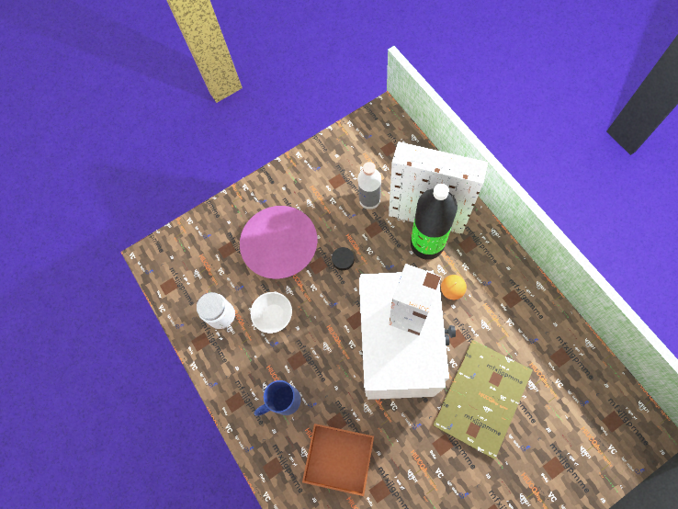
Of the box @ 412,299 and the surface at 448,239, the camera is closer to the box @ 412,299.
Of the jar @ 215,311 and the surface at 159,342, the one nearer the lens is the jar @ 215,311.
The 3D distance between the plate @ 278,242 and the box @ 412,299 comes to two feet.
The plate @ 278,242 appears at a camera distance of five feet.
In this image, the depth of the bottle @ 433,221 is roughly four feet.
